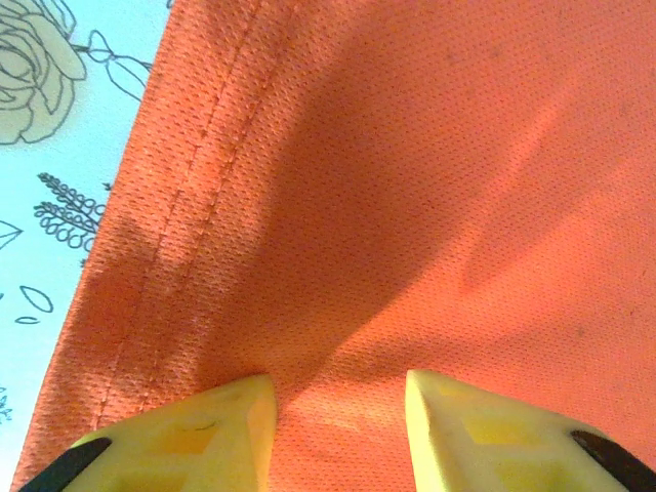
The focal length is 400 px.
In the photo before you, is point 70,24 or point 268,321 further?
point 268,321

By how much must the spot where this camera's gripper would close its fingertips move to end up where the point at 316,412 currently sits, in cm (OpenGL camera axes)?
(-0.6, -0.6, -0.4)

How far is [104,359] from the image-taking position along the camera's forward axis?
8.0cm

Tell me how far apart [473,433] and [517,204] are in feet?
0.20

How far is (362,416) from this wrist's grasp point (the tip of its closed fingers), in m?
0.01

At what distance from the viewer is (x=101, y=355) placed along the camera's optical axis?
0.08 m

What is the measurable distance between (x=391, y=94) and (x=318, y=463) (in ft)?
0.30

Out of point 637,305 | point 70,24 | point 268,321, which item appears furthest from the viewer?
point 637,305

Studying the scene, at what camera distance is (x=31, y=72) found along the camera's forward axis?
2.65 inches

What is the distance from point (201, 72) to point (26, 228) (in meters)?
0.04

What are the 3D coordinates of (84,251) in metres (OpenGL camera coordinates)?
(-0.047, -0.001, -0.076)

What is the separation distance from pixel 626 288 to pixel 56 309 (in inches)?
6.06

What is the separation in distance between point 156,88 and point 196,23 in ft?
0.05

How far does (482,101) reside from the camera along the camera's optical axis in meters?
0.10

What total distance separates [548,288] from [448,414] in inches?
2.50

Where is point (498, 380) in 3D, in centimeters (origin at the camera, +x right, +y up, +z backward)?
(4.9, -3.9, -11.5)

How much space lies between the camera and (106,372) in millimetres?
81

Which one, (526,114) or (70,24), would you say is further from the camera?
(526,114)

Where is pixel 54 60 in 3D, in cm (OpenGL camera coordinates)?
(-4.8, 3.2, -6.8)

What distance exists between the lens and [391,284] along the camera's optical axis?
0.10m

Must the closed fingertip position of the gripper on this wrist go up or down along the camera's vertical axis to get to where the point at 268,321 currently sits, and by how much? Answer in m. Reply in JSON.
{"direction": "up", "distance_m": 0.018}

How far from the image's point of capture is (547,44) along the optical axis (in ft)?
0.32

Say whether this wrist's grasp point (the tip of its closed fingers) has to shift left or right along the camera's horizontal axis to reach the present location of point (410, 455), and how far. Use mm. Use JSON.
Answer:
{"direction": "right", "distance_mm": 20}

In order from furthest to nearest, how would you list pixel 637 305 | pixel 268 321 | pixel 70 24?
pixel 637 305 > pixel 268 321 > pixel 70 24

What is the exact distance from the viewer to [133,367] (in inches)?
3.24

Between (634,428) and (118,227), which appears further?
(634,428)

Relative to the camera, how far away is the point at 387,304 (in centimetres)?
9.8
